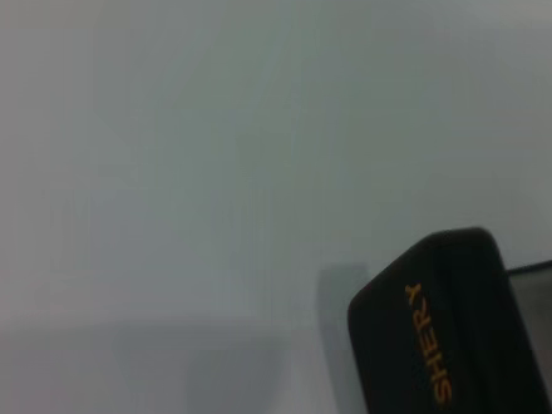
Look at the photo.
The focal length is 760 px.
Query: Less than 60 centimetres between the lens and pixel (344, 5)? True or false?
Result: True.
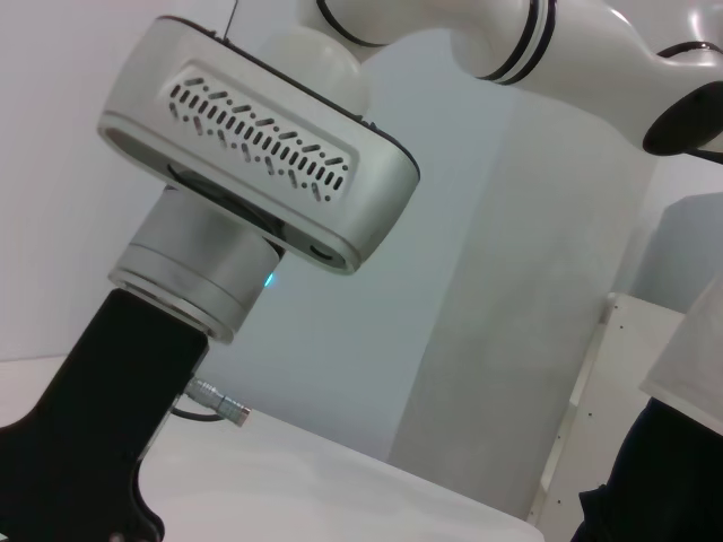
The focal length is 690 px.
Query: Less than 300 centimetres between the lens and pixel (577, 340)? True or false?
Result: True.
